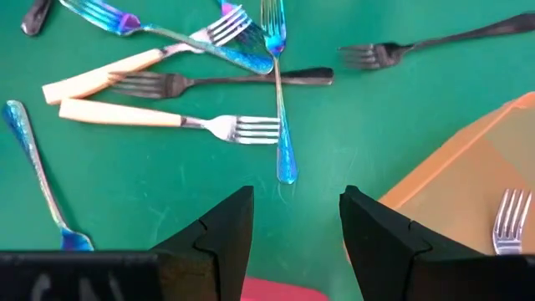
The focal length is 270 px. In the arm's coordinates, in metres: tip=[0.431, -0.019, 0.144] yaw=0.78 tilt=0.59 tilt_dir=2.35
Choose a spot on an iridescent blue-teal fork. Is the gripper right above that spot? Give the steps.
Iridescent blue-teal fork: pixel (115, 21)
Where the gripper would land: (283, 207)
Error right in the picture ~ -0.167 m
Error up in the picture ~ 0.179 m
Picture right, in the arm's axes = (cos(yaw), sin(yaw)) = (cos(0.78), sin(0.78)) = (0.711, 0.703)
Picture up, in the arm's axes = (-sin(yaw), cos(yaw)) = (-0.703, 0.711)
Move = error right * picture right + error up * picture up = -0.167 * (0.711, 0.703) + 0.179 * (-0.703, 0.711) = (-0.245, 0.010) m
New position = tip + move = (0.431, -0.019) + (-0.245, 0.010) = (0.186, -0.009) m
Length of the move = sqrt((-0.245)**2 + 0.010**2) = 0.245 m
Lined up (within 0.02 m)? 0.245 >= 0.02, so no
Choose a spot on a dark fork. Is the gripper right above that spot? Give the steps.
Dark fork: pixel (370, 57)
Where the gripper would land: (283, 207)
Error right in the picture ~ 0.086 m
Error up in the picture ~ 0.144 m
Picture right, in the arm's axes = (cos(yaw), sin(yaw)) = (cos(0.78), sin(0.78)) = (0.711, 0.703)
Picture up, in the arm's axes = (-sin(yaw), cos(yaw)) = (-0.703, 0.711)
Move = error right * picture right + error up * picture up = 0.086 * (0.711, 0.703) + 0.144 * (-0.703, 0.711) = (-0.040, 0.163) m
New position = tip + move = (0.431, -0.019) + (-0.040, 0.163) = (0.391, 0.144) m
Length of the move = sqrt((-0.040)**2 + 0.163**2) = 0.168 m
Lined up (within 0.02 m)? 0.168 >= 0.02, so no
